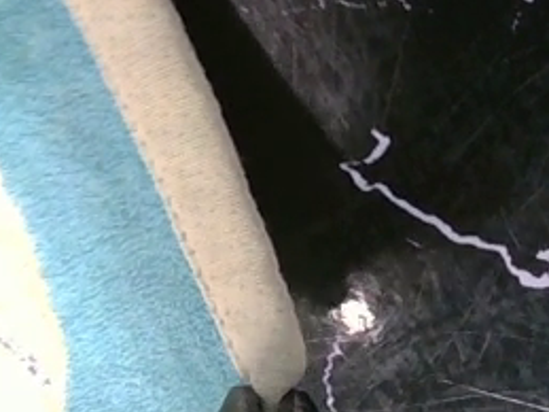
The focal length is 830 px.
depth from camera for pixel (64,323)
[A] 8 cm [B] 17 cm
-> [B]
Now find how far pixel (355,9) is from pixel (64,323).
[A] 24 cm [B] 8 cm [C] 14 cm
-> [B]
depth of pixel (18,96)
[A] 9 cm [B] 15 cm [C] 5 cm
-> [B]
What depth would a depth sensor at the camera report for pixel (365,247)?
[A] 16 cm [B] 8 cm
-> [A]
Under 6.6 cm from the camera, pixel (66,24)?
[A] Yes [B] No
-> [B]
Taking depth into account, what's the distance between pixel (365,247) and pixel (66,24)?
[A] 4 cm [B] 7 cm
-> [B]
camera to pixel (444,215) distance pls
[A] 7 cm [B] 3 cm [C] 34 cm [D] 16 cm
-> [D]
